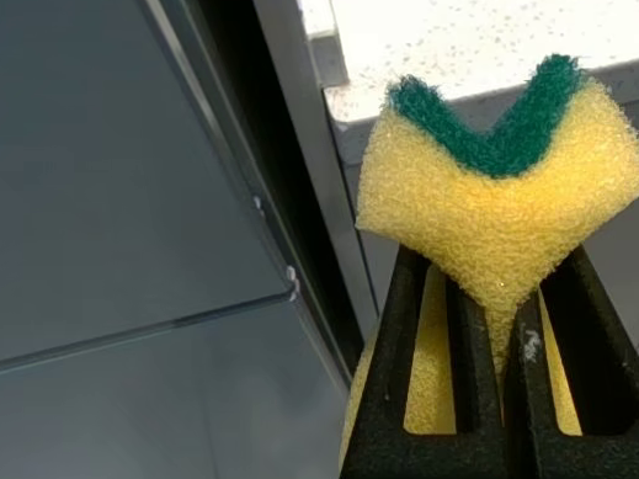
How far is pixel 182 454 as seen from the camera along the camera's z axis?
2.596 feet

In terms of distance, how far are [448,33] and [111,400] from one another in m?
0.39

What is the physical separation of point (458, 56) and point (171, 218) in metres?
0.17

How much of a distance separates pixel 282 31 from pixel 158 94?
64 millimetres

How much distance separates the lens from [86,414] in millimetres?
650

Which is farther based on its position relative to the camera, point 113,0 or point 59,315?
point 59,315

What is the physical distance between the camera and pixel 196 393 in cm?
65.0

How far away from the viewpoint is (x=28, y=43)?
306 millimetres

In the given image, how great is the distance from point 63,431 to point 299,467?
1.047 feet

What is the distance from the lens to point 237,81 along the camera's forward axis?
389 mm

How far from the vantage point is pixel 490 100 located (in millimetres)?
403

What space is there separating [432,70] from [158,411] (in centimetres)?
39.7

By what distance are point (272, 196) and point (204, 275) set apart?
0.240 ft

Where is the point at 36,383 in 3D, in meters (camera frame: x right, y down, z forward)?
(-0.190, 0.098, 0.575)

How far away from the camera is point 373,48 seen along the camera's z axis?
1.382ft

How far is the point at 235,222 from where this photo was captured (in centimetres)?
44.3

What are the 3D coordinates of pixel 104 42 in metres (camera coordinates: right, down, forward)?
(-0.079, -0.075, 0.311)

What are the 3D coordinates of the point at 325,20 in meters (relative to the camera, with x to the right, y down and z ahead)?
(0.004, -0.105, 0.382)

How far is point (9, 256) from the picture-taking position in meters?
0.43
